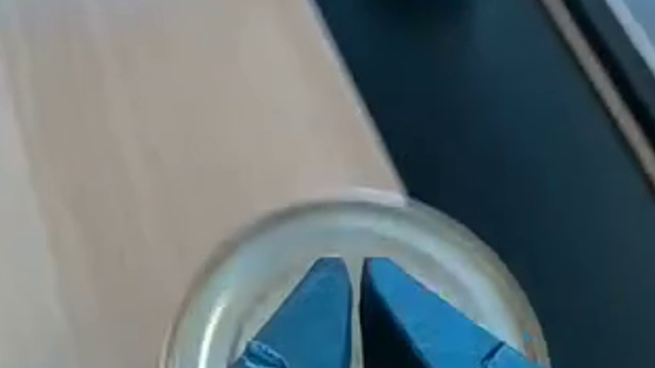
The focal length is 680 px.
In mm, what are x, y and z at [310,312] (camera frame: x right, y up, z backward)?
(-2, -16, -83)

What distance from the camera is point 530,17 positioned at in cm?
45.4

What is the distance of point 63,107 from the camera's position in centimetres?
22.1

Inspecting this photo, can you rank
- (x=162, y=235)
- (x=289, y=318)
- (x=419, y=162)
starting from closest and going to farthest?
(x=289, y=318) < (x=162, y=235) < (x=419, y=162)

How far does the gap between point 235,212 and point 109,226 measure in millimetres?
38

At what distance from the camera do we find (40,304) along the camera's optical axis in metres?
0.193

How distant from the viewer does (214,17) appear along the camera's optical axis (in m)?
0.242

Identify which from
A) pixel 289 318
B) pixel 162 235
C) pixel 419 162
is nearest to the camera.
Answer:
pixel 289 318

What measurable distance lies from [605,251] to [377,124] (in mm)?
147

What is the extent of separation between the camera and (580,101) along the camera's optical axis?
42.9cm

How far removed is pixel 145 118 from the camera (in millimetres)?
222

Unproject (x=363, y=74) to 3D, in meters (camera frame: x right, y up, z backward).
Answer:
(0.021, 0.067, -0.419)

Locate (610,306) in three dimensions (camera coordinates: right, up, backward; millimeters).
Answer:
(152, -66, -373)

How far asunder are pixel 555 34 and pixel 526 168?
0.105m

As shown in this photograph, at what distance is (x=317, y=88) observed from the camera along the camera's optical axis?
23.3cm

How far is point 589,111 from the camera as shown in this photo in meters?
0.426

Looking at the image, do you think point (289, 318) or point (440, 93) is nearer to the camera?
point (289, 318)

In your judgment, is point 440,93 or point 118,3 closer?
point 118,3

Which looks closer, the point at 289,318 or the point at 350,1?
the point at 289,318

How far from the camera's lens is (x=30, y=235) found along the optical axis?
0.201 m

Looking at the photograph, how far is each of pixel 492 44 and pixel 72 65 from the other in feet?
0.958

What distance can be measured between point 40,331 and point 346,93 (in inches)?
4.81

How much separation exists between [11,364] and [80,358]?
0.061 ft
